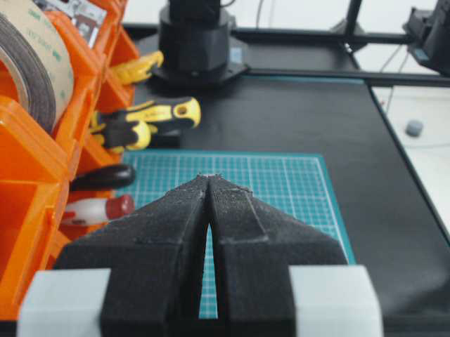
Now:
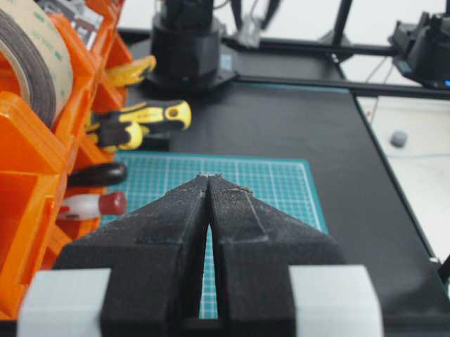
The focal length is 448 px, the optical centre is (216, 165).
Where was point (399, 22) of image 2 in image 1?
[413, 9]
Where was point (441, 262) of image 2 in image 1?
out of view
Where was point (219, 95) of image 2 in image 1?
[230, 89]
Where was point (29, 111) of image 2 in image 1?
[27, 117]
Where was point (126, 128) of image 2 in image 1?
[134, 128]
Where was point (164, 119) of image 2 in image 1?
[173, 117]
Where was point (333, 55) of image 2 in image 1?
[346, 44]
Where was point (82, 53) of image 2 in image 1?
[84, 51]
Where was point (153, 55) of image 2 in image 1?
[160, 50]
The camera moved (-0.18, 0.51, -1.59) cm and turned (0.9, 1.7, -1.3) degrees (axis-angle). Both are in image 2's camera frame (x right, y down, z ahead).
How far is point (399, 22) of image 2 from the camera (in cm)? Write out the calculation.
Match in image 1: (413, 9)
Lens distortion: small
With the camera's turn undone = (413, 9) rotated by (-0.9, -1.7, 1.3) degrees = (400, 23)
Shift in x = 400 - 399 = 1 px, too small to triangulate
Depth by eye ≈ 98.3 cm
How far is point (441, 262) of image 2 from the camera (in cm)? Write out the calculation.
Match in image 1: out of view, so can't triangulate
Depth by eye ≈ 53.4 cm
